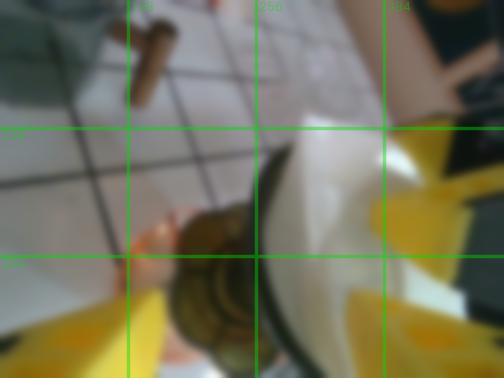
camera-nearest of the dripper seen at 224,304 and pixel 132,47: The dripper seen at 224,304.
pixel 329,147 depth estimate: 11 centimetres.
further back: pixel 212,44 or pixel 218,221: Pixel 212,44.
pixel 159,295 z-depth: 9 centimetres.
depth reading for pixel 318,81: 40 centimetres.
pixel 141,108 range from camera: 27 centimetres.
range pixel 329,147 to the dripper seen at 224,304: 10 centimetres.
